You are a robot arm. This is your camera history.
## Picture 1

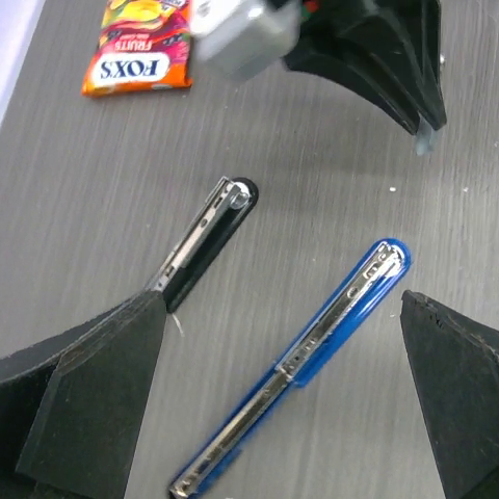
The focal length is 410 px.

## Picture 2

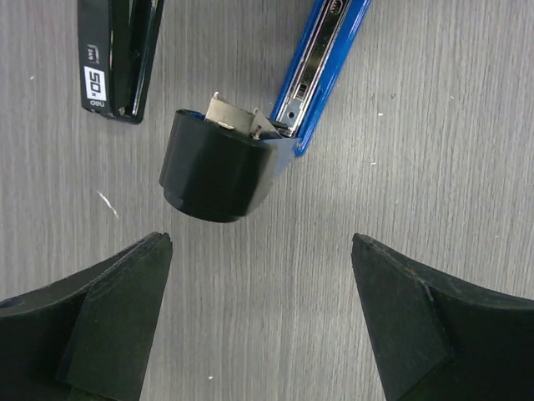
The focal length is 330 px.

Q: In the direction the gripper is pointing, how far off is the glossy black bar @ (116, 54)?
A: 122 millimetres from the fingertips.
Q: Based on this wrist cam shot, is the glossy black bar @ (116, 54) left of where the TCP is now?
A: yes
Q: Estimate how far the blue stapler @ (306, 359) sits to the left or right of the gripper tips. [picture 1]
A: Roughly 16 millimetres to the right.
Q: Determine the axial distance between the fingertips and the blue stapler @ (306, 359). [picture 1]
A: Roughly 62 millimetres.
